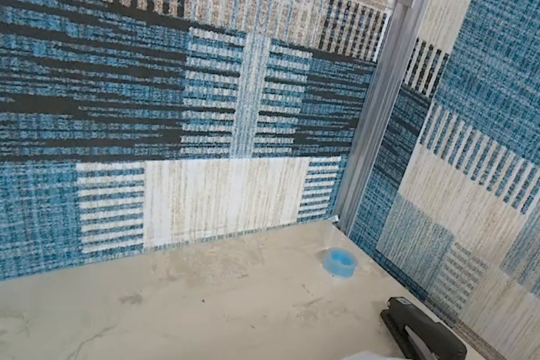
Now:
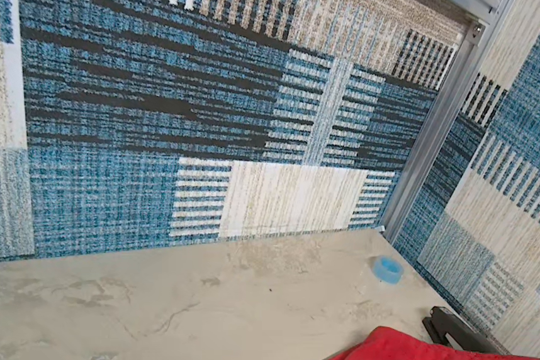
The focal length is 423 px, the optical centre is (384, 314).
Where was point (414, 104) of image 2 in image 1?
[351, 79]
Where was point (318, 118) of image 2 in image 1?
[240, 104]
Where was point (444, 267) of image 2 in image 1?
[403, 253]
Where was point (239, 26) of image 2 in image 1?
[119, 3]
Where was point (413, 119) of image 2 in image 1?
[352, 96]
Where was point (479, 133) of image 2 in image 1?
[425, 104]
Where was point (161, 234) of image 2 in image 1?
[72, 252]
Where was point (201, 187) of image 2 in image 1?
[110, 194]
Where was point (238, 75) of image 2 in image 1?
[130, 63]
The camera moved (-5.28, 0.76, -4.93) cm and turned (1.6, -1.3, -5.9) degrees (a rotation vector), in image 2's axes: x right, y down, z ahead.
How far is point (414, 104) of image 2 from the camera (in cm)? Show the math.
Match in image 1: (351, 79)
Lens distortion: small, but non-square pixels can throw off triangulation
Depth ≈ 72.1 cm
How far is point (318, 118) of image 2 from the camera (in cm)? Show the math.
Match in image 1: (240, 104)
Lens distortion: small, but non-square pixels can throw off triangulation
Depth ≈ 60.2 cm
